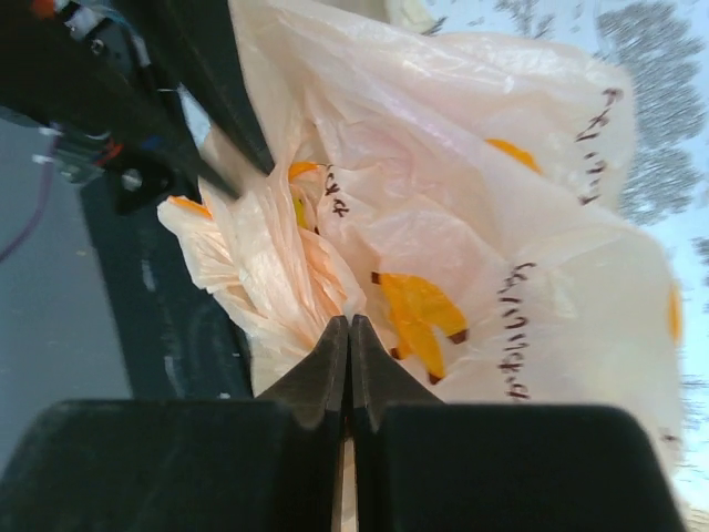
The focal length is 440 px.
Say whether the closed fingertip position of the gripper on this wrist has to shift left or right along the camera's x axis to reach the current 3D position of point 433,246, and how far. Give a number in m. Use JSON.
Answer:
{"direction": "right", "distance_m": 0.032}

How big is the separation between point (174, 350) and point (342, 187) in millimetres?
268

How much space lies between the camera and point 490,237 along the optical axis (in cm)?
17.1

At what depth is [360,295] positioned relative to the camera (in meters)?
0.16

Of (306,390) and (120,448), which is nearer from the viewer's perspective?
(120,448)

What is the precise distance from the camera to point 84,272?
419mm

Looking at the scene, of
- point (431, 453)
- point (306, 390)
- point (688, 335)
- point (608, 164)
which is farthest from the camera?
point (688, 335)

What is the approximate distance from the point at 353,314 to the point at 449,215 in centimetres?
5.4

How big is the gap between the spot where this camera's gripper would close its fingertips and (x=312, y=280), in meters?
0.03

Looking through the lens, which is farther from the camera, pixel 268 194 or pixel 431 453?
pixel 268 194

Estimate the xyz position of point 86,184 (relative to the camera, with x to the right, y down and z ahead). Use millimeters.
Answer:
(-265, -85, 425)

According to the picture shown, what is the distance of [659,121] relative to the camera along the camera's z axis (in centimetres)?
24.6

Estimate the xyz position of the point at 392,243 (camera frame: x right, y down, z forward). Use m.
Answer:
(0.015, -0.011, 0.173)

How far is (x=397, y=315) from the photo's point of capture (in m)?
0.18

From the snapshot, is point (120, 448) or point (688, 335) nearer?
point (120, 448)

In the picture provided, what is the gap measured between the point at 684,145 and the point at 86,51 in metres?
0.28

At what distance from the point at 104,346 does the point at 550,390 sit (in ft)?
1.27

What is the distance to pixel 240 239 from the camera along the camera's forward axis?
164 millimetres

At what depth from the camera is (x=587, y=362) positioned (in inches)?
7.04

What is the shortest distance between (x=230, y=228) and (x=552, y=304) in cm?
12.9

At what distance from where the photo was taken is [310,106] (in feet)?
0.57

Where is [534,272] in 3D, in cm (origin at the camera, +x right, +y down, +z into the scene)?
(7.0, 0.0, 17.0)

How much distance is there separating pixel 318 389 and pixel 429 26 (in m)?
0.29

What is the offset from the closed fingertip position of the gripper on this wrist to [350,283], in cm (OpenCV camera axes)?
(0.0, -1.5, 1.3)

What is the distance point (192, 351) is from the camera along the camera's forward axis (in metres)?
0.36

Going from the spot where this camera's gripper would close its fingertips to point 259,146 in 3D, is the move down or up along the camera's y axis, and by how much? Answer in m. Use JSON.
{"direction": "up", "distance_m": 0.060}

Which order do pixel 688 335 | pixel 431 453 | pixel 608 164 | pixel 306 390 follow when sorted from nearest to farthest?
1. pixel 431 453
2. pixel 306 390
3. pixel 608 164
4. pixel 688 335
